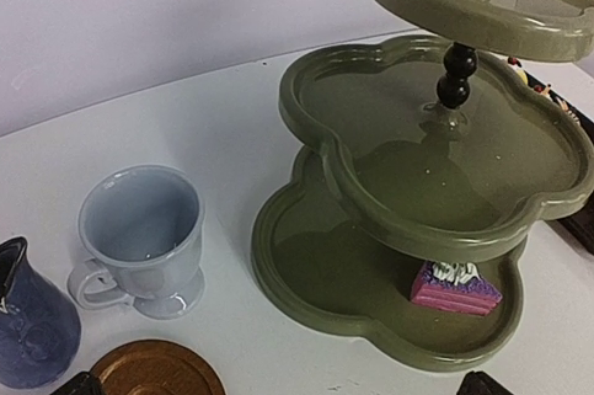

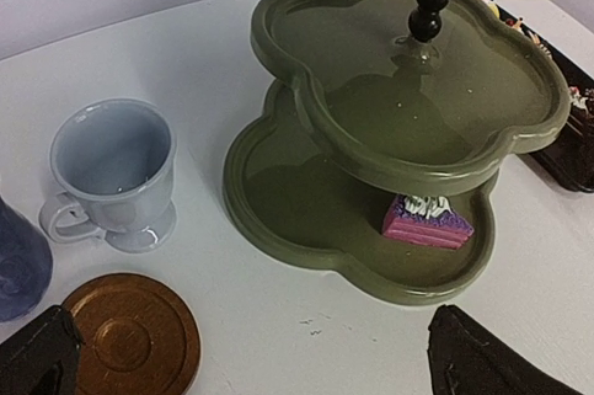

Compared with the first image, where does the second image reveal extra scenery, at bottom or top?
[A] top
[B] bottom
B
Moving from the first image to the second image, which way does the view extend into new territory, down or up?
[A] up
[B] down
B
